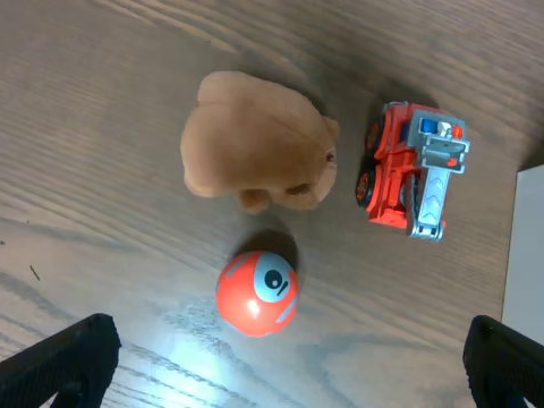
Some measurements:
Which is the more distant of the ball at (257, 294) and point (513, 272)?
Point (513, 272).
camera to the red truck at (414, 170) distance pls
24.1 cm.
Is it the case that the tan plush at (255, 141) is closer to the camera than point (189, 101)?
Yes.
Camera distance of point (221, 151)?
22.4 cm.
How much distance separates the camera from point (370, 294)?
29.3 cm.
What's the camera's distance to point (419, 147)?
23.0 cm.
